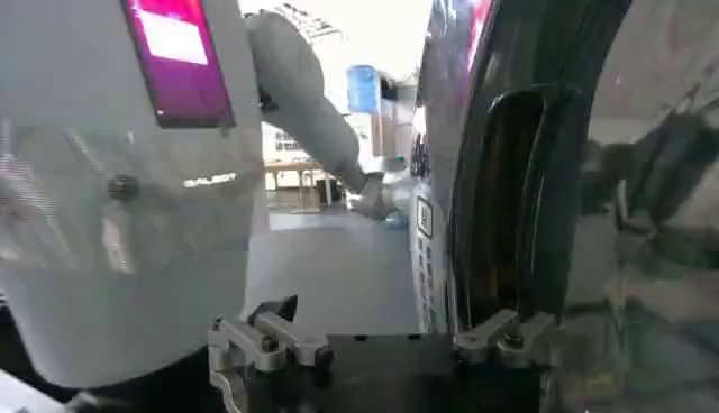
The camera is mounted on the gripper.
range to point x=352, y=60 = 332.2 centimeters.
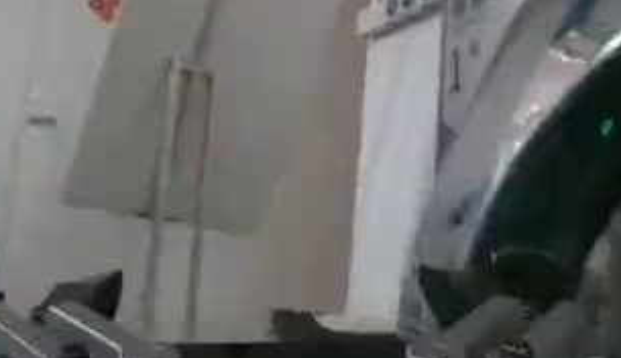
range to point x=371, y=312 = 217.5 centimeters.
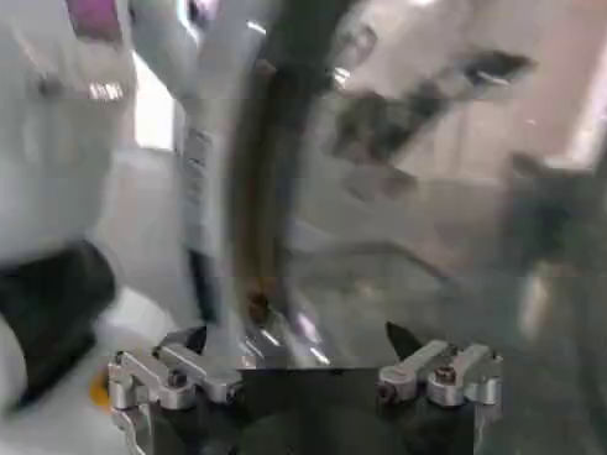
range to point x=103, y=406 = 47.0 centimeters.
